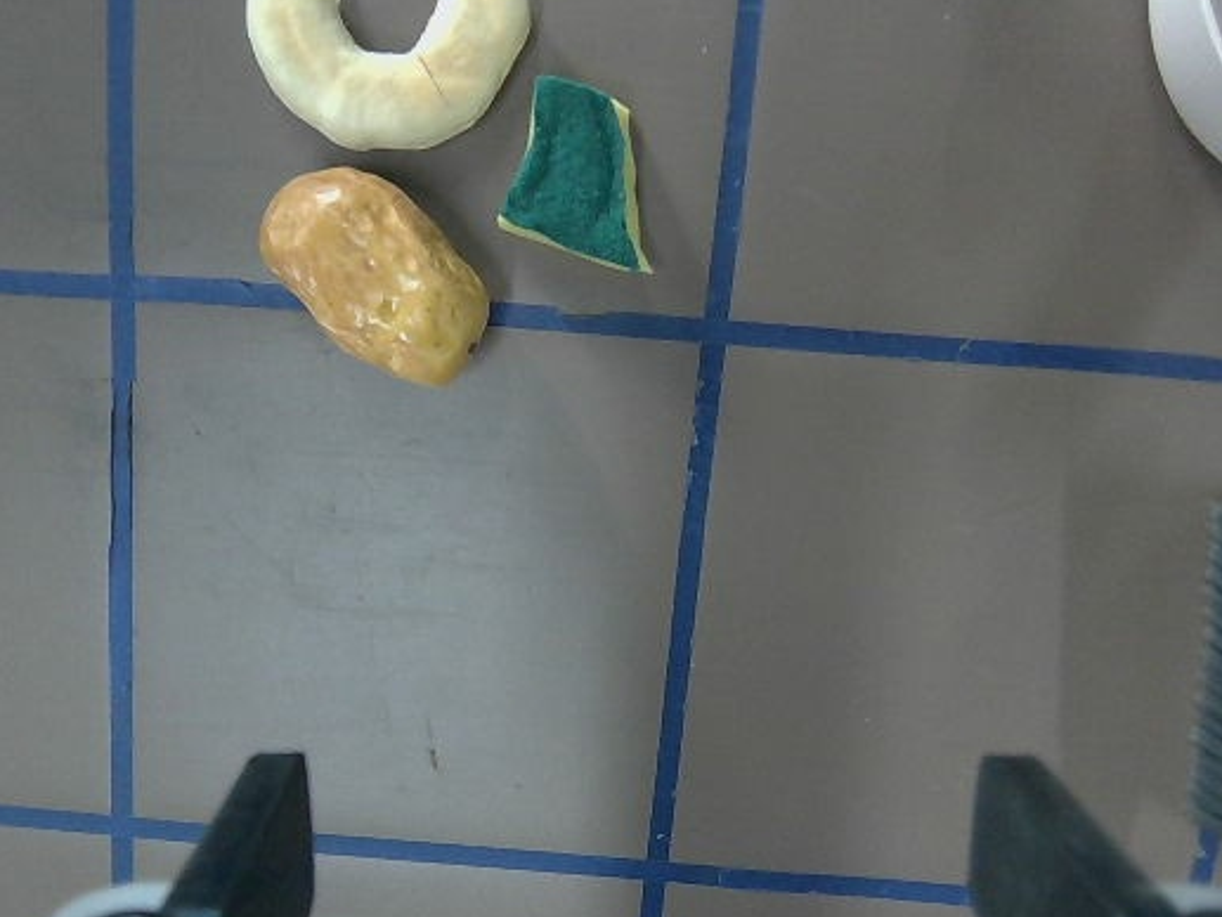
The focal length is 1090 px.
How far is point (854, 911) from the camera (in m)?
0.465
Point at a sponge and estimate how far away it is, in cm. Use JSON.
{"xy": [573, 199], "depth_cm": 40.3}
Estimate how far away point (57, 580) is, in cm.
45.9
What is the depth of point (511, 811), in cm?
46.5
